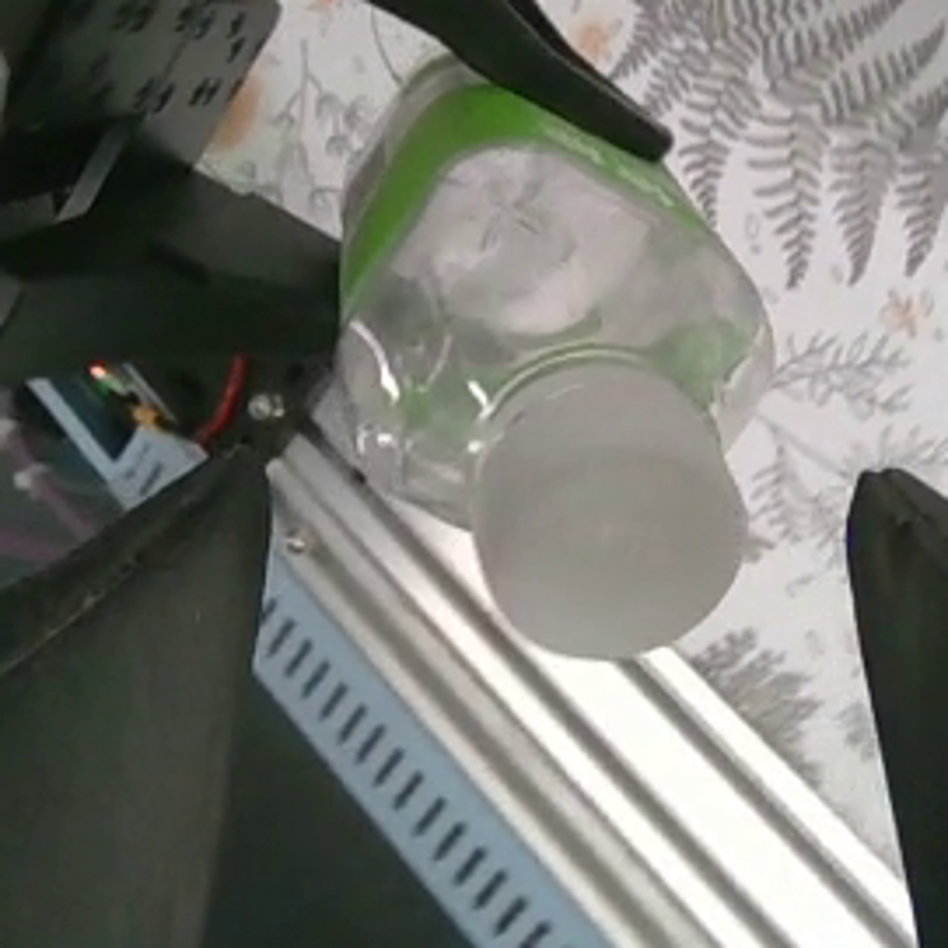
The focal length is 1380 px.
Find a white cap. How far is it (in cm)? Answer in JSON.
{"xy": [603, 522], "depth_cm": 16.1}
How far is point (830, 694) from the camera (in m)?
0.421
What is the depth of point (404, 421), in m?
0.202
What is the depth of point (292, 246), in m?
0.266
